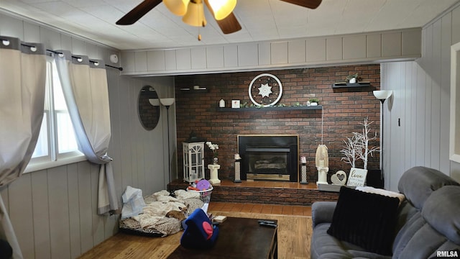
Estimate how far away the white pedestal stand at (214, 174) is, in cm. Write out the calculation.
Edges: (213, 164), (214, 184)
Actual span ≈ 37.1 cm
Span in pixels = √((214 - 213)² + (184 - 164)²) = 20 px
Focal length ≈ 290 px
Depth = focal length · actual span / span in pixels = 290 · 37.1 / 20 = 538.0 cm
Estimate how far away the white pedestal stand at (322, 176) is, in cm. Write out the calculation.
Edges: (322, 167), (322, 184)
Actual span ≈ 27.8 cm
Span in pixels = 184 - 167 = 17 px
Depth = focal length · actual span / span in pixels = 290 · 27.8 / 17 = 474.2 cm
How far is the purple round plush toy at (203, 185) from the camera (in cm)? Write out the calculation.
Edges: (195, 185), (211, 185)
Actual span ≈ 25.2 cm
Span in pixels = 211 - 195 = 16 px
Depth = focal length · actual span / span in pixels = 290 · 25.2 / 16 = 456.8 cm
